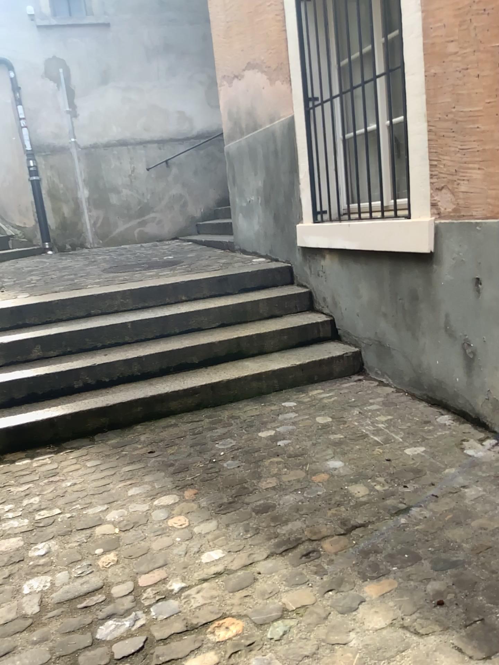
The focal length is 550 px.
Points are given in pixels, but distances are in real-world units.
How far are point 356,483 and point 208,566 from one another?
27.2 inches

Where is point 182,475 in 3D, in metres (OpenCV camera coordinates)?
(-0.28, 0.64, 2.34)

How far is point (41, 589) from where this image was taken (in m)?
1.69

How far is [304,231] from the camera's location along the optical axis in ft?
11.8

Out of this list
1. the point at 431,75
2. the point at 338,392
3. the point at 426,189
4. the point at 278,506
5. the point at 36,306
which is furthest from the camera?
the point at 36,306

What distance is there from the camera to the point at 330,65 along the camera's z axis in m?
3.57

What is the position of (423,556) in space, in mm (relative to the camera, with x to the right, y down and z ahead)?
(525, 691, 1649)

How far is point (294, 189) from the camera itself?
3.89 metres

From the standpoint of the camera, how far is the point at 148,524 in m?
1.98

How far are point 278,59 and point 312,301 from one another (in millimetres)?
1783

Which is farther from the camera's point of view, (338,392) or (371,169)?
(371,169)

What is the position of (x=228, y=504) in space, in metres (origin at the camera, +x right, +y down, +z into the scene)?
(-0.07, 0.67, 2.07)

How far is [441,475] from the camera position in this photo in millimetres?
2100

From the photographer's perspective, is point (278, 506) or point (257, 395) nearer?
point (278, 506)

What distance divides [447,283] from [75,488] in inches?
73.5

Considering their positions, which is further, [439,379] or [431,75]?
[439,379]

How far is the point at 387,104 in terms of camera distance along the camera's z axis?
10.1 feet

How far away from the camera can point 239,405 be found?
3076mm

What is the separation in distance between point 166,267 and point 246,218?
92cm

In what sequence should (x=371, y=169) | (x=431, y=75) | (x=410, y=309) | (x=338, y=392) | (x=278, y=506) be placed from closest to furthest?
(x=278, y=506) → (x=431, y=75) → (x=410, y=309) → (x=338, y=392) → (x=371, y=169)

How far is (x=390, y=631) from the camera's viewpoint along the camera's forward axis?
1386 mm

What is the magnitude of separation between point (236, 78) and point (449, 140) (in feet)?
8.16

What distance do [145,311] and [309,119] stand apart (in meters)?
1.70
